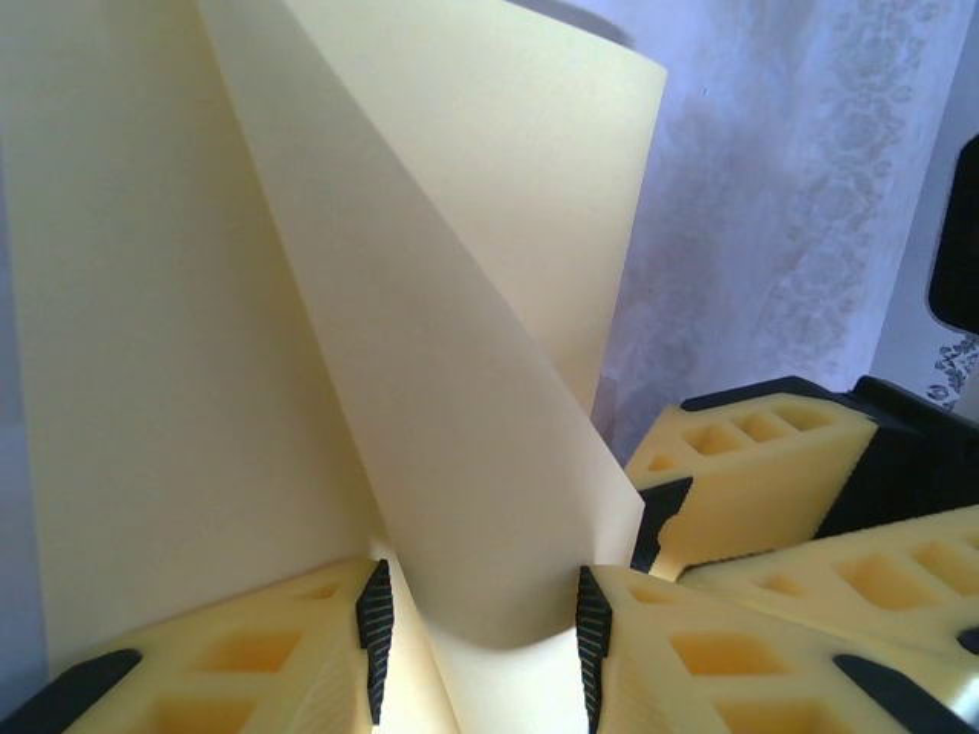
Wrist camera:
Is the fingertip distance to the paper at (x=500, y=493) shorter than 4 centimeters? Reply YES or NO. YES
